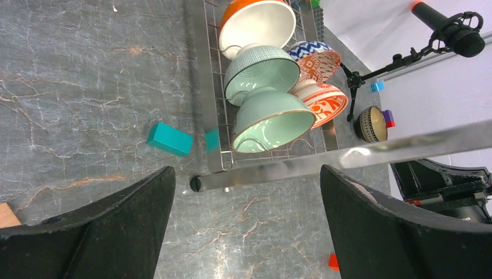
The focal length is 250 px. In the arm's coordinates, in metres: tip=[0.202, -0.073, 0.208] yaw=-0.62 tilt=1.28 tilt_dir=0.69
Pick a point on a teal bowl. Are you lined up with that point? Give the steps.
Teal bowl: at (257, 136)
Spot straight below the gripper: (135, 195)
Offset right in the picture ≈ 0.142 m
Offset up in the picture ≈ 0.087 m
Picture right, in the arm's axes = (cos(yaw), sin(yaw)) = (cos(-0.62), sin(-0.62)) = (0.814, -0.581)
Picture up, in the arm's axes = (-sin(yaw), cos(yaw)) = (0.581, 0.814)
Move = offset right × picture right + offset up × picture up = 0.142 × (0.814, -0.581) + 0.087 × (0.581, 0.814) = (0.166, -0.012) m
Target = tip + move = (0.202, -0.073) + (0.166, -0.012) = (0.368, -0.085) m
Distance to move = √(0.166² + (-0.012)²) = 0.166 m
Lined up (within 0.02 m)? 0.166 ≥ 0.02, so no
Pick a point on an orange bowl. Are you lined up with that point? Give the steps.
Orange bowl: at (259, 20)
Spot straight below the gripper: (135, 195)
Offset right in the picture ≈ 0.121 m
Offset up in the picture ≈ 0.259 m
Picture right, in the arm's axes = (cos(yaw), sin(yaw)) = (cos(-0.62), sin(-0.62)) = (0.814, -0.581)
Picture up, in the arm's axes = (-sin(yaw), cos(yaw)) = (0.581, 0.814)
Move = offset right × picture right + offset up × picture up = 0.121 × (0.814, -0.581) + 0.259 × (0.581, 0.814) = (0.249, 0.141) m
Target = tip + move = (0.202, -0.073) + (0.249, 0.141) = (0.451, 0.068) m
Distance to move = √(0.249² + 0.141²) = 0.286 m
Lined up (within 0.02 m)? 0.286 ≥ 0.02, so no
